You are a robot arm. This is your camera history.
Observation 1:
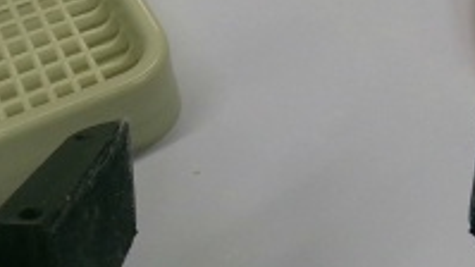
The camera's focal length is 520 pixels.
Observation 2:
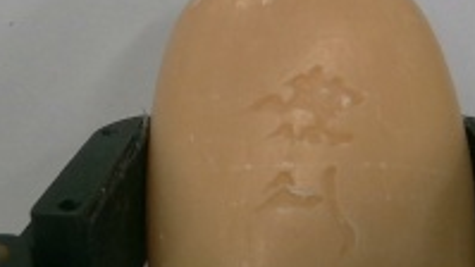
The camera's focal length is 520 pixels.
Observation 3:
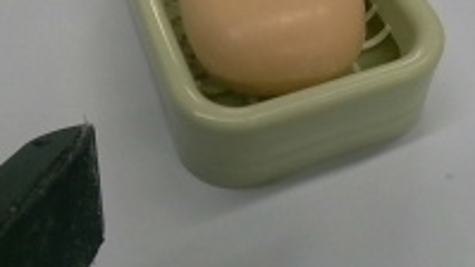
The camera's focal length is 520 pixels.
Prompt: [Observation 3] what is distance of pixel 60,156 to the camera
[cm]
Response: Maybe 8.5 centimetres.

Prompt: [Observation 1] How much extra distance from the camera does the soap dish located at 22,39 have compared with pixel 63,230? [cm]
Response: That's about 12.7 centimetres.

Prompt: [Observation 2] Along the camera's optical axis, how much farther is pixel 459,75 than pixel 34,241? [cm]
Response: Roughly 5.9 centimetres.

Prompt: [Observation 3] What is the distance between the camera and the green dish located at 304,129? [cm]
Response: Its depth is about 14.8 centimetres.

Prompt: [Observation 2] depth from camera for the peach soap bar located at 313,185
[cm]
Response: Somewhere near 7.7 centimetres.

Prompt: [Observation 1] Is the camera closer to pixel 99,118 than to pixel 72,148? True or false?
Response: False

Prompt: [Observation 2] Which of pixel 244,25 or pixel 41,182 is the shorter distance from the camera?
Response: Closer: pixel 244,25

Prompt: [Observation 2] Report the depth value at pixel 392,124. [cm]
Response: Looks like 8.0 centimetres.

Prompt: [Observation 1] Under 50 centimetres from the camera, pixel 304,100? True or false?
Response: True

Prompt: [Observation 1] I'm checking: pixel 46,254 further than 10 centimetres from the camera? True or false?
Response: False

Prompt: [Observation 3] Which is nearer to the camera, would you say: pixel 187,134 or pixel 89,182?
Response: I'd say pixel 89,182.

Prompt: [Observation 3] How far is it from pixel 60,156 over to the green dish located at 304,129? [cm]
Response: Somewhere around 7.9 centimetres.

